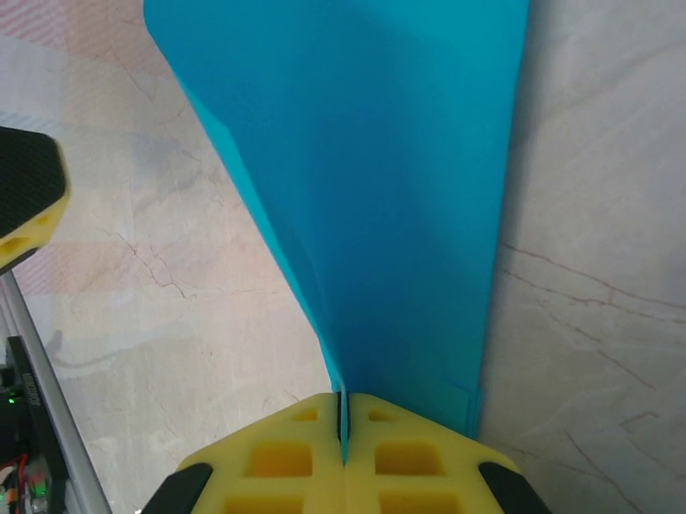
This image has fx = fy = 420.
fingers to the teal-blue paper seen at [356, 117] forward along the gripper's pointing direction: 19 mm
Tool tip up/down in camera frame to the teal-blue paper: up
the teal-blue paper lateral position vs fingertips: 2 mm to the right
